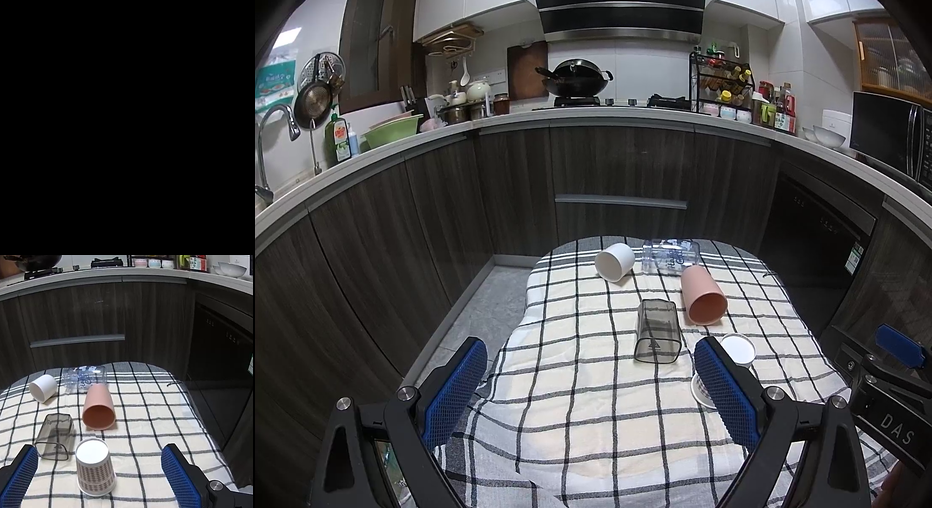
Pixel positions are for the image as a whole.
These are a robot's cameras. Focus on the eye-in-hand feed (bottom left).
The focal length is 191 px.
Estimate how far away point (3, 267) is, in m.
1.248
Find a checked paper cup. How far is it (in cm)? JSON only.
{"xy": [96, 468], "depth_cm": 26.9}
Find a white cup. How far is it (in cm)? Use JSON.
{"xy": [43, 388], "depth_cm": 51.2}
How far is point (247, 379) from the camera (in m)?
0.516
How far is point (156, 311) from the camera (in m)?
0.962
